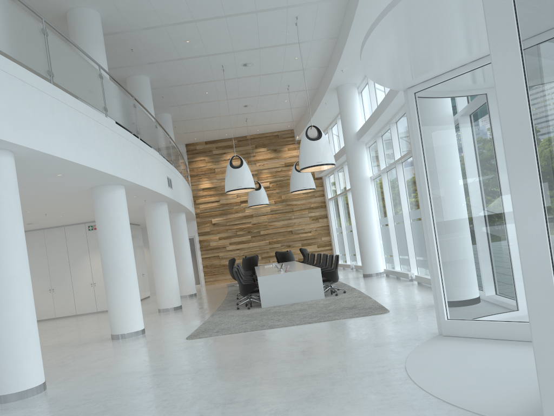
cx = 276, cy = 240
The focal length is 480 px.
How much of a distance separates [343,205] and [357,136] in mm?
5781

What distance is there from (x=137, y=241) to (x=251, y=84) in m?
8.13

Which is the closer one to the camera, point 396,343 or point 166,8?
point 396,343

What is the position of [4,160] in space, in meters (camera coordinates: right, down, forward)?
(-3.41, -1.02, 6.01)

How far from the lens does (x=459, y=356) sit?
4987mm

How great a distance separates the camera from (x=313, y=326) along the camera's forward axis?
796 cm

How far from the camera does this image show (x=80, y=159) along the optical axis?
7508 mm

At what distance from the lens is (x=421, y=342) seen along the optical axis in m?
5.86

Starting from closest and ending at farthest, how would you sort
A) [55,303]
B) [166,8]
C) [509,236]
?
[509,236] → [166,8] → [55,303]

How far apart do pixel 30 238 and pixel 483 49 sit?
50.7ft

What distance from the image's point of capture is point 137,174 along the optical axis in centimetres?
1018

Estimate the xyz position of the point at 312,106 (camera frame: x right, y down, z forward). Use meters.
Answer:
(1.36, -5.17, 18.43)

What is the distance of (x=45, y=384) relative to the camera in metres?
6.17

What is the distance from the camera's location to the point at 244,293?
11376mm

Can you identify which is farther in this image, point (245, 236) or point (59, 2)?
point (245, 236)

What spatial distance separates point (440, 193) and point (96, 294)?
526 inches

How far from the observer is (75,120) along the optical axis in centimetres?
751

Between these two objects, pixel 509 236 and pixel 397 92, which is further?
pixel 397 92

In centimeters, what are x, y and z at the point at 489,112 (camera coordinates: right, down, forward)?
(234, -142, 528)

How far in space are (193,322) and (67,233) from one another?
26.1 ft

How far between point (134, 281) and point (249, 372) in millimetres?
4988

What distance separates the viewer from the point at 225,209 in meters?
22.5

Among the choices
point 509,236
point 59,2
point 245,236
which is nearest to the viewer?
point 509,236
